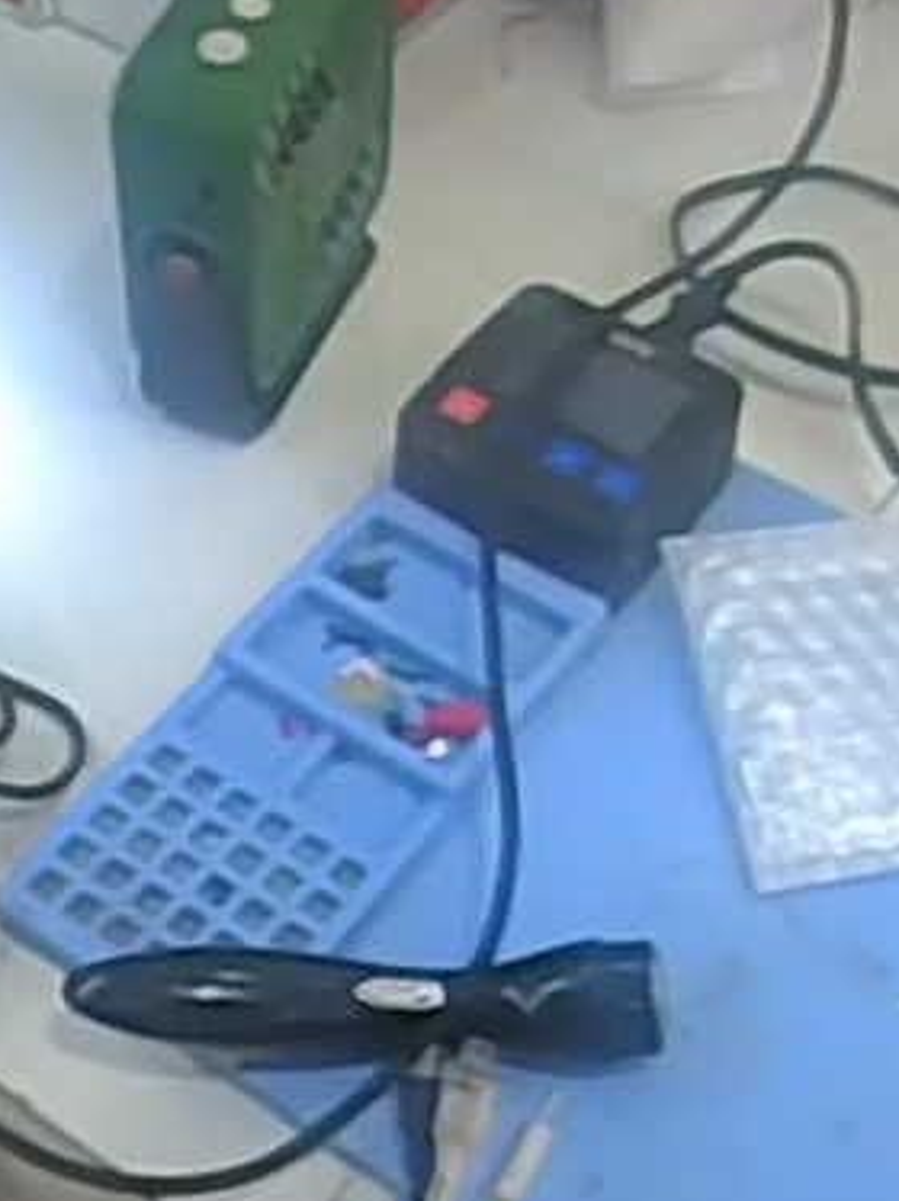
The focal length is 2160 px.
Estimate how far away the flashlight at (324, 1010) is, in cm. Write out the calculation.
Opposite edges: (65, 1007), (663, 1007)
True size ≈ 12.7 cm
Size in the image = 663 - 65 = 598 px
Depth = focal length * true size / size in the image = 2160 * 12.7 / 598 = 45.9 cm
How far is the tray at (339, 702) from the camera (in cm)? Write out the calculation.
Opposite edges: (431, 516), (72, 970)
True size ≈ 13.6 cm
Size in the image = sqrt((431 - 72)^2 + (970 - 516)^2) = 579 px
Depth = focal length * true size / size in the image = 2160 * 13.6 / 579 = 50.7 cm
